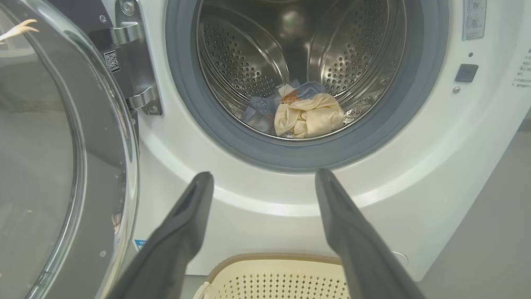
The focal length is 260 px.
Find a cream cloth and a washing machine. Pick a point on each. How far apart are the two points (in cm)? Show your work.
Cream cloth: at (307, 117), depth ≈ 44.1 cm
Washing machine: at (226, 17), depth ≈ 55.2 cm
Gap in the image plane ≈ 27.3 cm
Depth gap = 55.2 − 44.1 = 11.1 cm
Distance = √(gap in the image plane² + depth gap²) = √(27.3² + 11.1²) = 29.5 cm
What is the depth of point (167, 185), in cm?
38.1
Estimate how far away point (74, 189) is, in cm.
22.1
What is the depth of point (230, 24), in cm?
56.0
